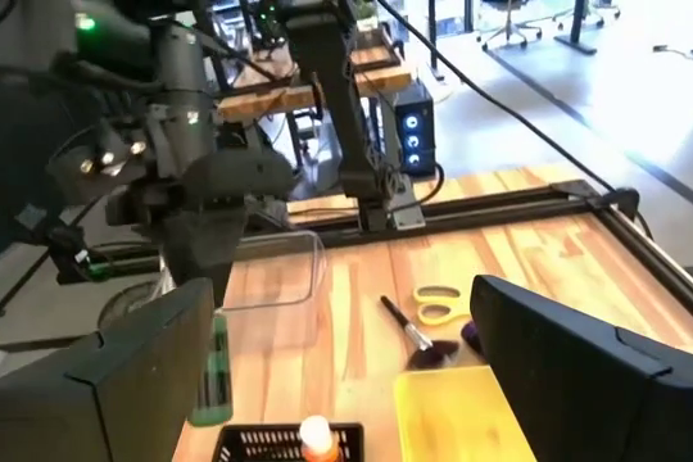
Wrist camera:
Reaching the paint bottle @ (313,429) means the fingers travel 1 cm to the left, 25 cm down and 19 cm forward.
To reach the yellow tray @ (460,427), the hand has to go right.
Looking through the camera, the yellow tray is about 46 cm away.
